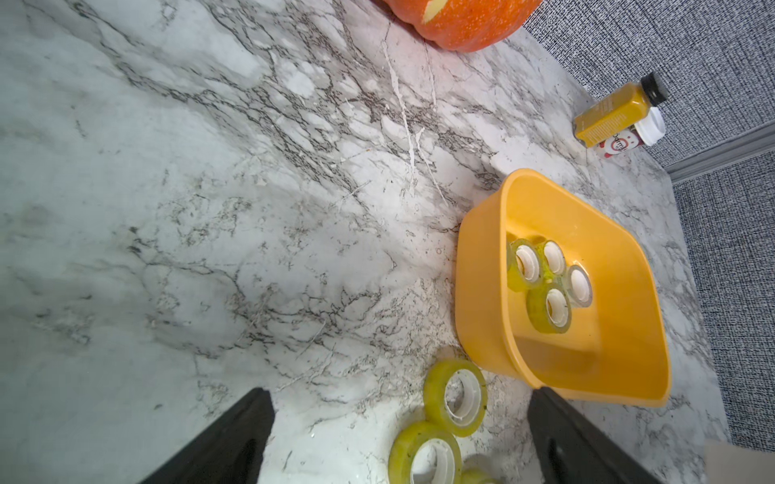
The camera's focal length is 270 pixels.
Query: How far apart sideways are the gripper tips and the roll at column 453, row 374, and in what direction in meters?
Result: 0.041 m right
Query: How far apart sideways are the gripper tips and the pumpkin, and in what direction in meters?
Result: 0.063 m right
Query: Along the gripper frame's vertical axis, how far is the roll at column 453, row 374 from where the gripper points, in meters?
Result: 0.074 m down
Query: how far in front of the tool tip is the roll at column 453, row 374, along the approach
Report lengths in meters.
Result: 0.071 m
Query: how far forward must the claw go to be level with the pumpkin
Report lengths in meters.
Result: 0.242 m
